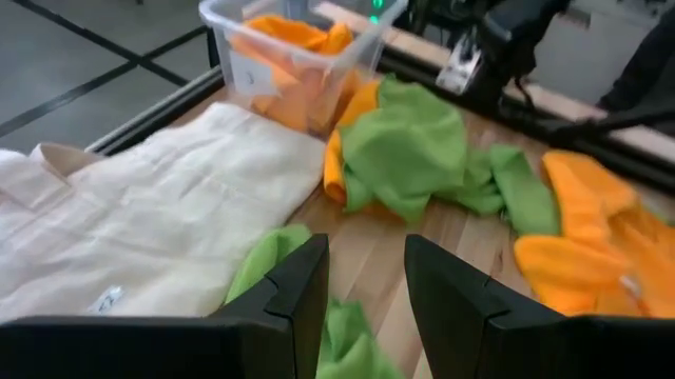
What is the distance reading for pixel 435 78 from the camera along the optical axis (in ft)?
2.026

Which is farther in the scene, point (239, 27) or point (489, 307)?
point (239, 27)

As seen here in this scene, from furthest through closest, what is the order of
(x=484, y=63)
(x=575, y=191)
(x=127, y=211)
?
(x=484, y=63) → (x=575, y=191) → (x=127, y=211)

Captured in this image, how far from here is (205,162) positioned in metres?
0.378

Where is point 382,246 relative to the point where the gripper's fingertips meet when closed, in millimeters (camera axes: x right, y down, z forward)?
(39, 44, 288)

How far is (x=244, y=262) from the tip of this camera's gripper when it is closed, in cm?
23.9

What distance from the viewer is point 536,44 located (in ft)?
1.632

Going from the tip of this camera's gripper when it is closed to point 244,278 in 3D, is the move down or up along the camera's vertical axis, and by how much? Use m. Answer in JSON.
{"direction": "down", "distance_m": 0.053}

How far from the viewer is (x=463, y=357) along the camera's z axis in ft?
0.221

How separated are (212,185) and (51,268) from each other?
0.149 metres

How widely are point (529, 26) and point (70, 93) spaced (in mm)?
2057

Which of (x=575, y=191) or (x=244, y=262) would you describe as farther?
(x=575, y=191)

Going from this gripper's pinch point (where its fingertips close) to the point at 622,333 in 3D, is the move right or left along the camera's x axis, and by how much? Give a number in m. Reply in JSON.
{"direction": "right", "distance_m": 0.019}

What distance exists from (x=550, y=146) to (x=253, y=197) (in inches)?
19.69

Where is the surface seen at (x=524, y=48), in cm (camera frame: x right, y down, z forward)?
(27.0, -21.0, 49.4)

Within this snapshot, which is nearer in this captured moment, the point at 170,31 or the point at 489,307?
the point at 489,307

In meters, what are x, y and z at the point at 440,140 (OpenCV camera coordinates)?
(0.127, -0.066, 0.432)

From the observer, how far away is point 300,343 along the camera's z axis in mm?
61

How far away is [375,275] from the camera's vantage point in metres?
0.374

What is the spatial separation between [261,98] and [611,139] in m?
0.589

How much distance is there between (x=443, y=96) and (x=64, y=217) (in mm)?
563

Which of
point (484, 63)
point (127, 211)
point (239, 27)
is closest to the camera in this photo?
point (127, 211)

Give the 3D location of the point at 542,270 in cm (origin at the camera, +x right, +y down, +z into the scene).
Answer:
(23.4, 9.0, 39.1)

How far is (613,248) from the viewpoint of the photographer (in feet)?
1.239

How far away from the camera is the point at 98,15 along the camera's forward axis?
7.168ft

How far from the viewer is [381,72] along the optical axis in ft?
2.074

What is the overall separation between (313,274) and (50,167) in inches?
14.09
